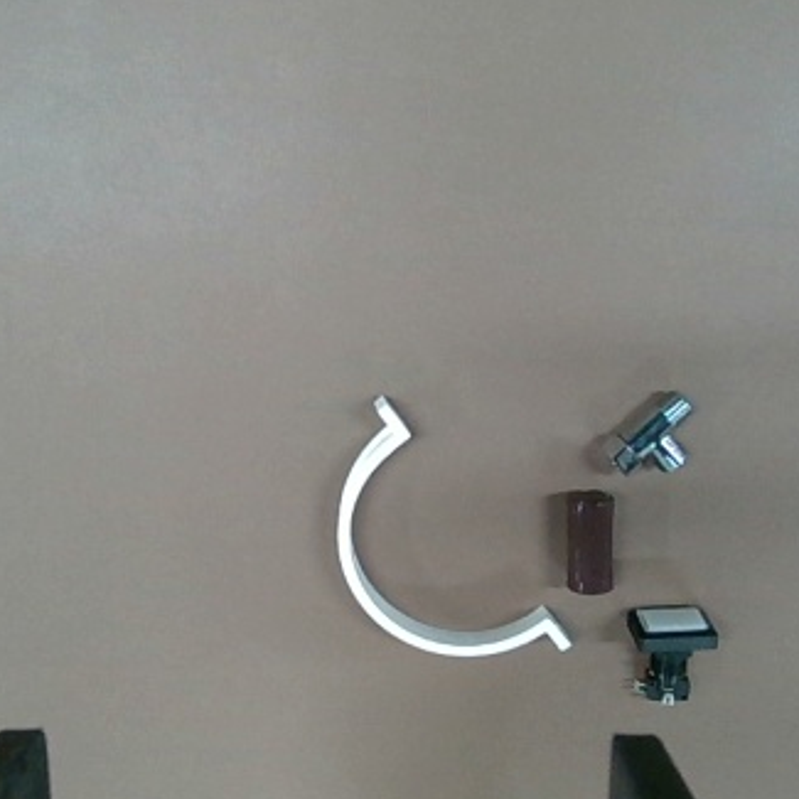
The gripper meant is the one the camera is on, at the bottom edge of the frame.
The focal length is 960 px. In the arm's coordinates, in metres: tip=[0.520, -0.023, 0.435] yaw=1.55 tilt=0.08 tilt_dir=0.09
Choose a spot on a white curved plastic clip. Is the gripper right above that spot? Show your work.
White curved plastic clip: at (394, 431)
Spot straight below the gripper: (366, 410)
Gap right in the image: about 0.017 m
Gap up in the image: about -0.012 m
Image right, in the arm's axes = (cos(yaw), sin(yaw)) = (cos(1.55), sin(1.55)) = (0.021, 1.000)
Image up, in the arm's axes = (-sin(yaw), cos(yaw)) = (-1.000, 0.021)
Move = gap right * image right + gap up * image up = 0.017 * (0.021, 1.000) + (-0.012) * (-1.000, 0.021) = (0.012, 0.017) m
New position = tip + move = (0.520, -0.023) + (0.012, 0.017) = (0.532, -0.006) m
Distance to move = sqrt(0.012^2 + 0.017^2) = 0.021 m
Lined up (within 0.02 m)? 0.021 >= 0.02, so no
